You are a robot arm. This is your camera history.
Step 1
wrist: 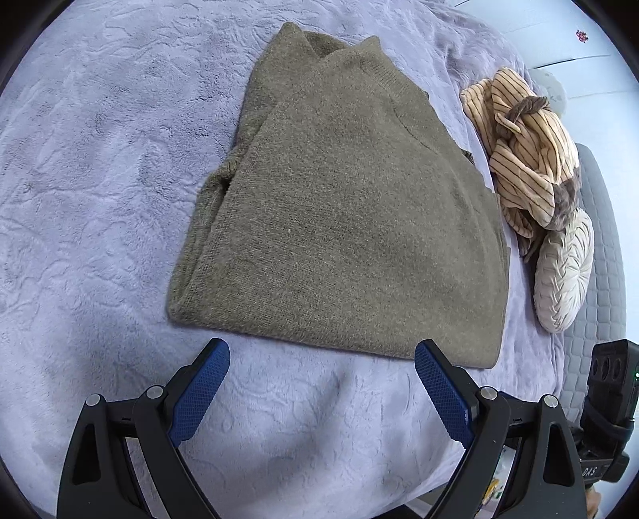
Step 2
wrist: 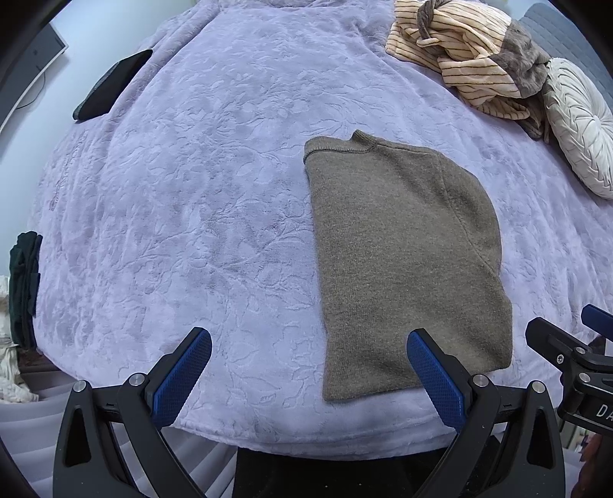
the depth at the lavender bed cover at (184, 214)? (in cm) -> Estimated at 28 cm.
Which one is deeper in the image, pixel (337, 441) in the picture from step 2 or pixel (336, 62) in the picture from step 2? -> Pixel (336, 62) in the picture from step 2 is further away.
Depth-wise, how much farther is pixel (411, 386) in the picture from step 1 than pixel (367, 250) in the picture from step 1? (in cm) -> 4 cm more distance.
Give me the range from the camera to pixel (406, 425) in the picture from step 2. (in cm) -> Looks like 20 cm.
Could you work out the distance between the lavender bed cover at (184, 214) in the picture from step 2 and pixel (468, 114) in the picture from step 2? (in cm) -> Roughly 53 cm in a straight line.
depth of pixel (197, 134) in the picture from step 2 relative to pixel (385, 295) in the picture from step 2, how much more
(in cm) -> About 12 cm.
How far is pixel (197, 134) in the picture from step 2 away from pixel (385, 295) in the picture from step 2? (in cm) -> That's roughly 36 cm.
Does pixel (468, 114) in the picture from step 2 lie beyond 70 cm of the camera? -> No.
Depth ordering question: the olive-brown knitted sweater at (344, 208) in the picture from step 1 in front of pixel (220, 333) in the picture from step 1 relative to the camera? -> No.
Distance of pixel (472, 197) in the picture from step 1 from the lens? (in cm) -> Close to 28 cm.
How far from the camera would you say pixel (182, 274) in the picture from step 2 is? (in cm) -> It's about 26 cm away.
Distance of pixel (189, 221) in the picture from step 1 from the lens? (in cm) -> Its depth is about 11 cm.
